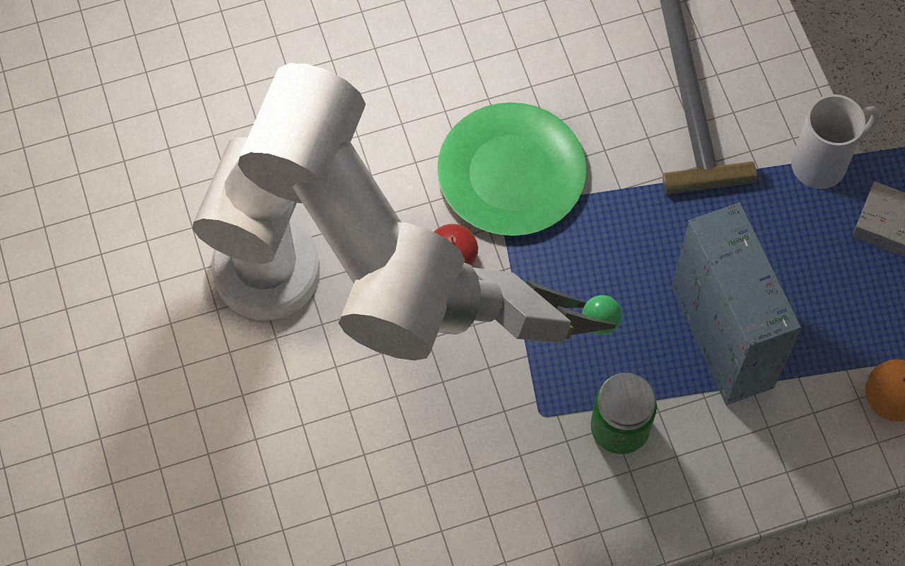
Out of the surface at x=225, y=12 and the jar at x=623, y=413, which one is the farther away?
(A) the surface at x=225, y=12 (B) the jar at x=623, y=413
A
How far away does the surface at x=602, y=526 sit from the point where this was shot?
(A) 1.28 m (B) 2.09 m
B
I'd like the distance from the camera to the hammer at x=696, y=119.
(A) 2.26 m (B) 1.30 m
A
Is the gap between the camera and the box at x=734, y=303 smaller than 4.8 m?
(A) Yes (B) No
A
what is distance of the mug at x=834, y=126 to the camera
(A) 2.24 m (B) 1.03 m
A
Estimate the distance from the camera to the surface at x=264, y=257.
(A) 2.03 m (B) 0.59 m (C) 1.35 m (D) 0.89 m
A
